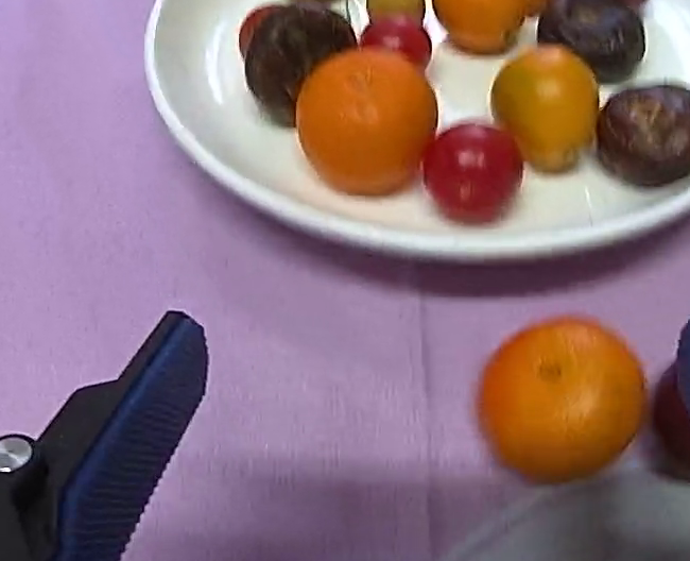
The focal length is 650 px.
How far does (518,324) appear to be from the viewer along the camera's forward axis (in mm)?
194

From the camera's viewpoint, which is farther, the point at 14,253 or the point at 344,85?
the point at 14,253

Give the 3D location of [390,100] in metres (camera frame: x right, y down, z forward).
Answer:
(0.013, -0.054, 0.192)

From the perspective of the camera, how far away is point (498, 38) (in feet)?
0.790

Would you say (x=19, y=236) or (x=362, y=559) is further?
(x=19, y=236)

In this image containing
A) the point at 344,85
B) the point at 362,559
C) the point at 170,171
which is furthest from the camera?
the point at 170,171

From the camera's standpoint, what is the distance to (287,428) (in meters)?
0.184

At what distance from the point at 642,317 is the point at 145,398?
15.3 centimetres

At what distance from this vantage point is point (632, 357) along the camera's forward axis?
15.1cm

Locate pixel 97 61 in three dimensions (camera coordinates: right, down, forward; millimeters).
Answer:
(-117, -95, 274)

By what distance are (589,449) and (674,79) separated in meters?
0.171

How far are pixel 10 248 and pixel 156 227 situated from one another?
0.060 metres

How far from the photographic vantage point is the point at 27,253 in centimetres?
22.1

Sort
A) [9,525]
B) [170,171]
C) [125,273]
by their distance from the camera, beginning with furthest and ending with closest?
[170,171], [125,273], [9,525]

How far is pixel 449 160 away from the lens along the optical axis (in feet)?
0.616

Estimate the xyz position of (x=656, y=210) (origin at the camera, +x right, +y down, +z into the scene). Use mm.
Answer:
(86, -17, 166)

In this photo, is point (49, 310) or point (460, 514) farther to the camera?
point (49, 310)

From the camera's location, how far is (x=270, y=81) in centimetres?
21.6

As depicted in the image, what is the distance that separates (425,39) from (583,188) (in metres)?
0.082

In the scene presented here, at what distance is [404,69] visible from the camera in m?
0.197

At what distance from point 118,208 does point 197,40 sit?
0.079 m

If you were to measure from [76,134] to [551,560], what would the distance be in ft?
0.755

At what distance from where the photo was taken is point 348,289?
206 millimetres
